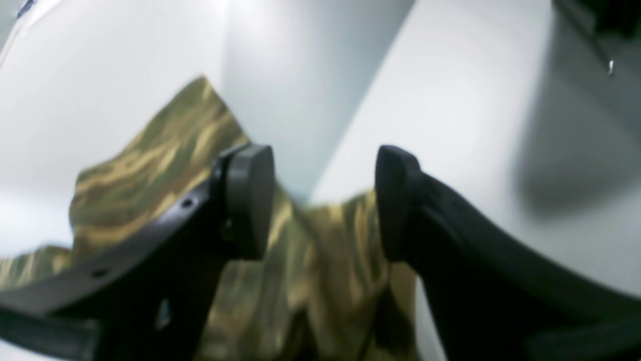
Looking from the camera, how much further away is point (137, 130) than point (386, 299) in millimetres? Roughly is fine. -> 145
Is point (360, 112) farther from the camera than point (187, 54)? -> No.
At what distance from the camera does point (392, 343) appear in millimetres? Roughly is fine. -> 137
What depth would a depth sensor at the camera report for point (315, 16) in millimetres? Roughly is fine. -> 250
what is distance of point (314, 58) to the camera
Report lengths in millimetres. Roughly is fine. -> 235
